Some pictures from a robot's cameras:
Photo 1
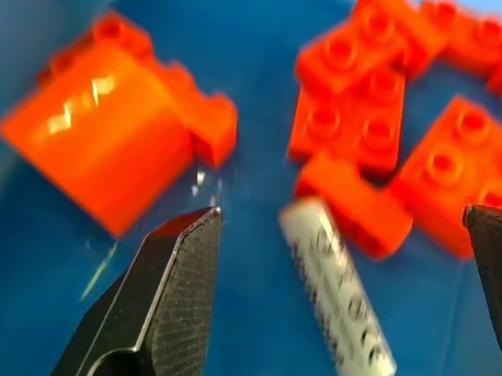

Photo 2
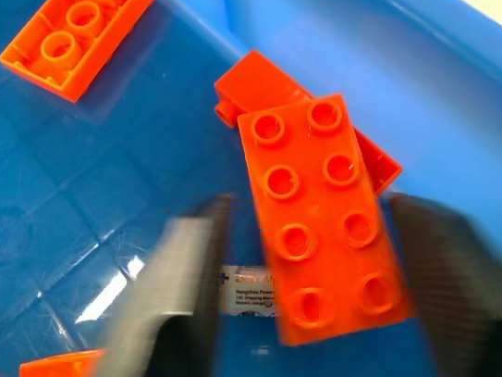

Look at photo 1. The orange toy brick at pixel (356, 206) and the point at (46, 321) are 84 millimeters apart.
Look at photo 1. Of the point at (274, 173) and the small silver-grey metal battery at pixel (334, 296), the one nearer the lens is the small silver-grey metal battery at pixel (334, 296).
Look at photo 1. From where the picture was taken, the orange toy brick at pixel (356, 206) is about 114 millimeters away.
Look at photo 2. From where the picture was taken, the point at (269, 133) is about 103 millimeters away.
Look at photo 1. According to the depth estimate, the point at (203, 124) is 116 millimeters from the camera.
